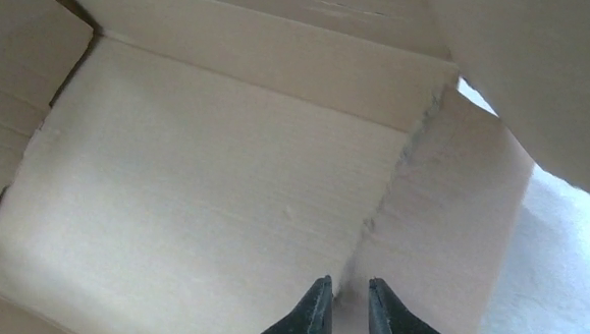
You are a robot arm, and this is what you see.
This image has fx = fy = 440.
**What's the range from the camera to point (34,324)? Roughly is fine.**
About 28 cm.

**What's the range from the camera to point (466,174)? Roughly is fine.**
About 16 cm.

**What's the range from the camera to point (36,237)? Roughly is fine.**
About 31 cm.

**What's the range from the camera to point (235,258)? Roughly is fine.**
About 26 cm.

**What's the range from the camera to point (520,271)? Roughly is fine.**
About 21 cm.

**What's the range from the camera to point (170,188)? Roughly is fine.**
About 29 cm.

